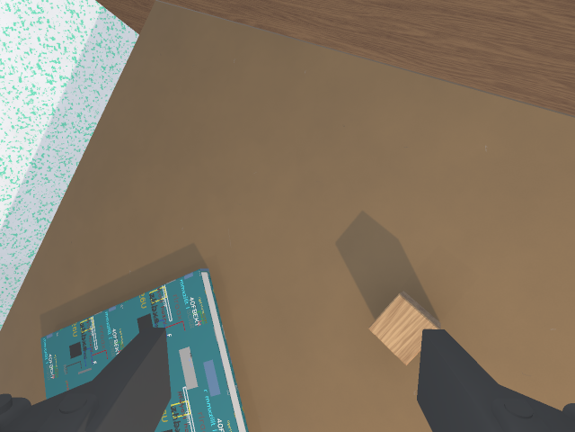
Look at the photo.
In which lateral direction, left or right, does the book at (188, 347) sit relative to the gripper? Left
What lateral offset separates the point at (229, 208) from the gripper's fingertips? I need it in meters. 0.060 meters left
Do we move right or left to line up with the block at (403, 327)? Right
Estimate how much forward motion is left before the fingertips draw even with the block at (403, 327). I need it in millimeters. About 105 millimeters
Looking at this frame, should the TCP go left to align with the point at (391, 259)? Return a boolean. False
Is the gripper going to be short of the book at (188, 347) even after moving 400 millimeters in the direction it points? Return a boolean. False
